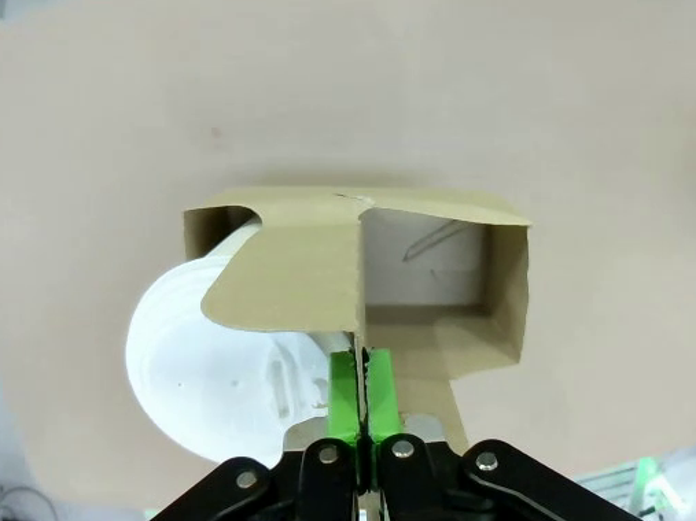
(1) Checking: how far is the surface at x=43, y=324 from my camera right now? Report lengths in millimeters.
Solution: 488 mm.
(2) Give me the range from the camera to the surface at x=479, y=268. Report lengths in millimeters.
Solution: 471 mm.
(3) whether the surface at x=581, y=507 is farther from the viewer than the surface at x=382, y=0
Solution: Nope.
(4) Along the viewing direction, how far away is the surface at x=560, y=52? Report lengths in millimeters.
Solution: 443 mm.
